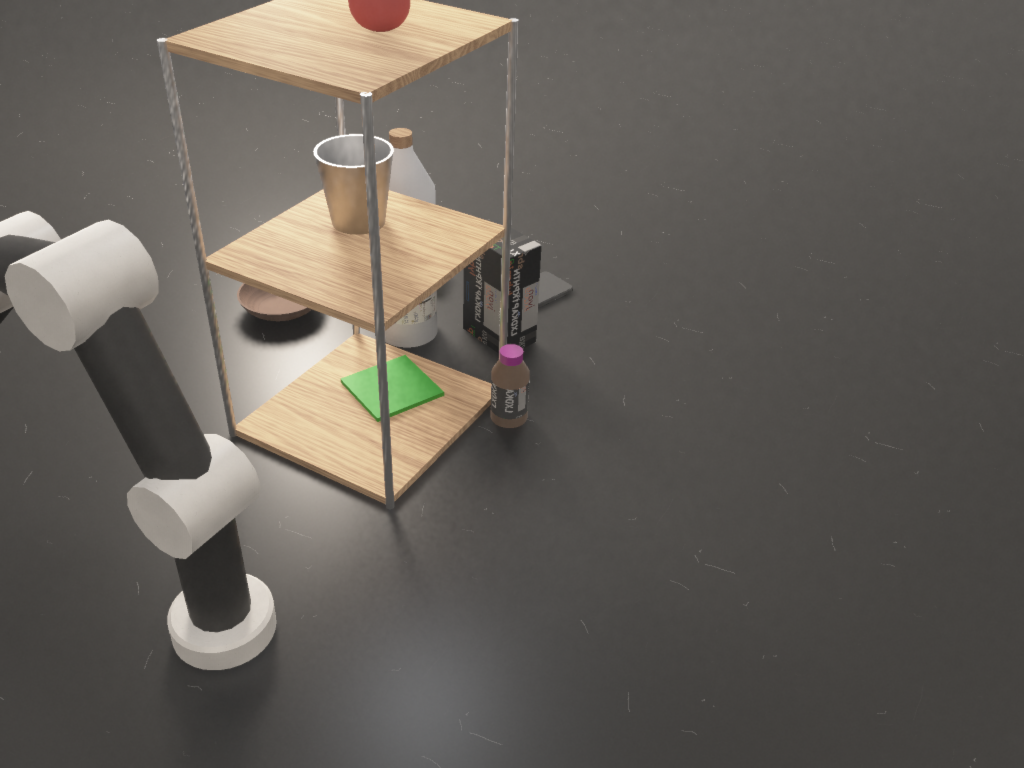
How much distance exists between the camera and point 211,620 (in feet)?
3.176

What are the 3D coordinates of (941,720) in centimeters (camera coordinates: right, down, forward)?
(42.0, 32.9, 96.6)

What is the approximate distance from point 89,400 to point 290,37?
60.3 cm

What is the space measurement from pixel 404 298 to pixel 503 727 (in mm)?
451

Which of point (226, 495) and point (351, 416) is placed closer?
point (226, 495)

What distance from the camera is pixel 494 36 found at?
1029 mm

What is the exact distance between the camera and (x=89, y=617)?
1.032m

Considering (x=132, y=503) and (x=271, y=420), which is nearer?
(x=132, y=503)

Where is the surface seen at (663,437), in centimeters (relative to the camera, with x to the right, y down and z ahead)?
(19.9, 7.0, 129.5)

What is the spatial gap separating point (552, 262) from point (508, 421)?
1.444 feet

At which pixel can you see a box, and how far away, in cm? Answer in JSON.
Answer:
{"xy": [489, 293], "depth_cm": 139.1}

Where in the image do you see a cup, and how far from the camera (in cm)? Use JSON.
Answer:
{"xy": [352, 181], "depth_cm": 112.1}

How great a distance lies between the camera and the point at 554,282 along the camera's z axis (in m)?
1.580

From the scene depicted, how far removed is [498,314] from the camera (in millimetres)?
1394

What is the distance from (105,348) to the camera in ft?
2.668

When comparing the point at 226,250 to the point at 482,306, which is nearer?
the point at 226,250

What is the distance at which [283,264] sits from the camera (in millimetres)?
1114

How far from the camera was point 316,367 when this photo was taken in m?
1.375

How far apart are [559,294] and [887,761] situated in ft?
2.773
